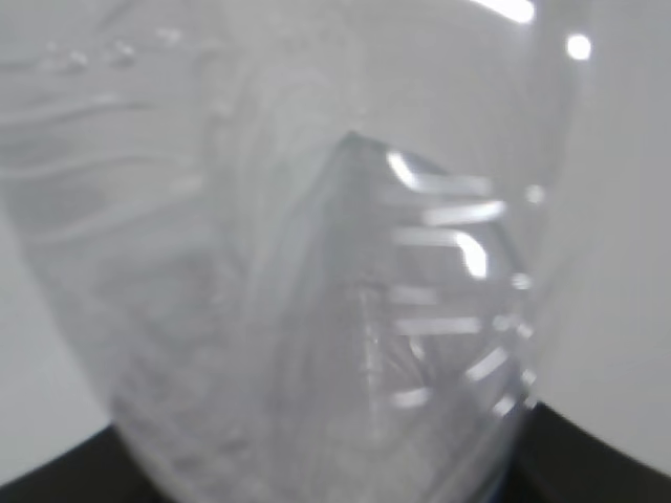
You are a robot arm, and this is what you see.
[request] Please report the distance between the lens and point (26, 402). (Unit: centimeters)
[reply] Roughly 28.5 cm.
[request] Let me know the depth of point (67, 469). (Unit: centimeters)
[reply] 6.5 cm or so.
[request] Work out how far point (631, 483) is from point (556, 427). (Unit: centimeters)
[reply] Around 1.6 cm.
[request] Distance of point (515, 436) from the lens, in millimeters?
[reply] The depth is 73 mm.
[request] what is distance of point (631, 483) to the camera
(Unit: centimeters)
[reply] Approximately 6.0 cm.
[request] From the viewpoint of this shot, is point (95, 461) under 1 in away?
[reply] No.
